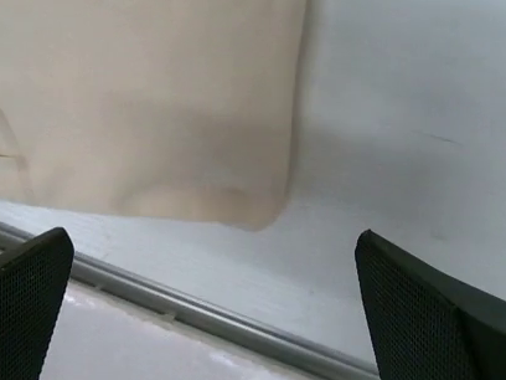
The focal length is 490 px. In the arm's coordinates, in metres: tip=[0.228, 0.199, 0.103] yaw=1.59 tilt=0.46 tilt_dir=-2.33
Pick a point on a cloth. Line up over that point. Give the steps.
Cloth: pixel (71, 42)
Where the gripper would land: (280, 128)
Offset right in the picture ≈ -0.086 m
Offset up in the picture ≈ 0.035 m
Picture right, in the arm's axes = (cos(yaw), sin(yaw)) = (cos(1.59), sin(1.59)) = (-0.019, 1.000)
Picture up, in the arm's axes = (-sin(yaw), cos(yaw)) = (-1.000, -0.019)
Move = offset right × picture right + offset up × picture up = -0.086 × (-0.019, 1.000) + 0.035 × (-1.000, -0.019) = (-0.033, -0.087) m
New position = tip + move = (0.228, 0.199) + (-0.033, -0.087) = (0.195, 0.112) m
Distance to move = √((-0.033)² + (-0.087)²) = 0.093 m
Lined up already (within 0.02 m)? 0.093 ≥ 0.02, so no
